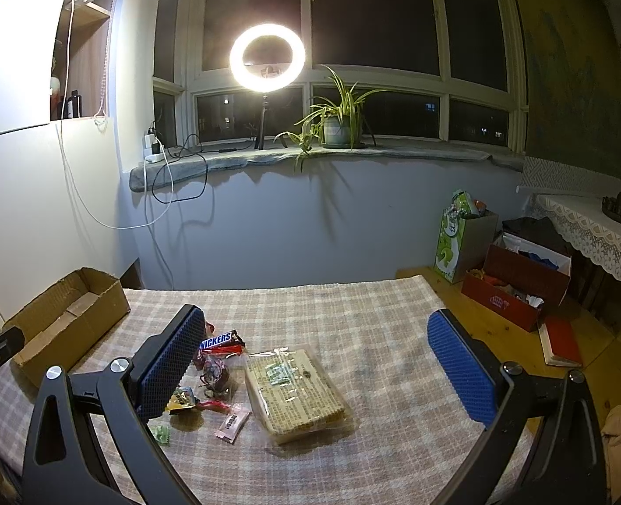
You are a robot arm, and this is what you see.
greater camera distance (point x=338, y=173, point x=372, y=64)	point x=372, y=64
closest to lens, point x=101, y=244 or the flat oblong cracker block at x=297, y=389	the flat oblong cracker block at x=297, y=389
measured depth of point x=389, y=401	26.8 cm
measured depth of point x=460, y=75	129.8 cm
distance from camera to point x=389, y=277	98.2 cm
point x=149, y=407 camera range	6.3 cm
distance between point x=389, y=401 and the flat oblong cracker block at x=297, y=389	10.7 cm
